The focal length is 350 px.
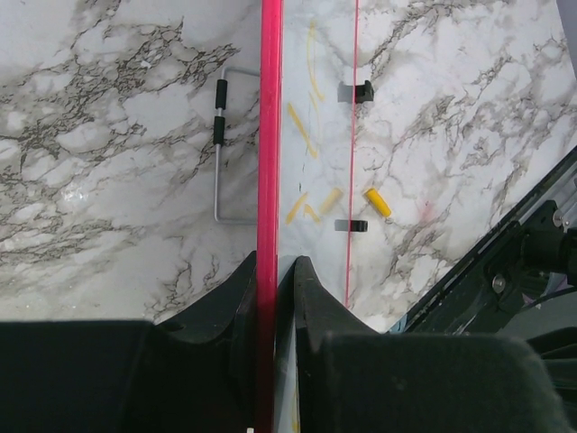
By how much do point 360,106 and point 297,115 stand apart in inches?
11.98

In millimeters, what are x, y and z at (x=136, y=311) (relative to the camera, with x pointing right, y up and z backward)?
(-141, -83, -321)

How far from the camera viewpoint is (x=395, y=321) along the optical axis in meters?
0.462

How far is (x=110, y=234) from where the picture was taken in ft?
1.010

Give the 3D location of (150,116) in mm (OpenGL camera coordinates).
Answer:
(-127, 93, -316)

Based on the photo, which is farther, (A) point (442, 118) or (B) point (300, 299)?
(A) point (442, 118)

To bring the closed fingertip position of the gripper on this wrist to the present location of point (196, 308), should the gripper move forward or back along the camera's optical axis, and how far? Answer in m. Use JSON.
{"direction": "back", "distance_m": 0.061}

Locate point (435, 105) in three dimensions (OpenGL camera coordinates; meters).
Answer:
(0.194, 0.154, -0.470)

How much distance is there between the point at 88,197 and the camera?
29.9 cm

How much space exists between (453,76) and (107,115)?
1.431 ft

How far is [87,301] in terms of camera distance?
0.303 m

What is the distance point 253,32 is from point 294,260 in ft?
0.987

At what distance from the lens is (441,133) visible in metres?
0.478

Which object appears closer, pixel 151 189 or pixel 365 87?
pixel 151 189

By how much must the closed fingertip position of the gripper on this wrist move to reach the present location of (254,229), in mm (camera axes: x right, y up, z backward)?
(-31, 10, -217)

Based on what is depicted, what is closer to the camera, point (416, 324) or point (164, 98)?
point (164, 98)

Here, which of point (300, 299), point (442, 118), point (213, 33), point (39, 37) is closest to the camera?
point (300, 299)

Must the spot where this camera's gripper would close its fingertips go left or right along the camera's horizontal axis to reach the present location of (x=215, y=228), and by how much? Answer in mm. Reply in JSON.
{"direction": "left", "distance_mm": 68}

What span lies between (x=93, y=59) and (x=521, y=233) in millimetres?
619

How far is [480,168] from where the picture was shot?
518 millimetres

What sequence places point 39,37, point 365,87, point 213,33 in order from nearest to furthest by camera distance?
point 39,37, point 213,33, point 365,87

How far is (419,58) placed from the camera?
0.452m

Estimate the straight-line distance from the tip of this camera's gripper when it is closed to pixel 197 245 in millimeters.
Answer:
210

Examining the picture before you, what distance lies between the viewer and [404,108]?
0.446 meters

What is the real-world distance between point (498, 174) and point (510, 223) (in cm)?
8.4

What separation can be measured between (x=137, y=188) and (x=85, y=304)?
109 mm

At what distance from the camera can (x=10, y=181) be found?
275 mm
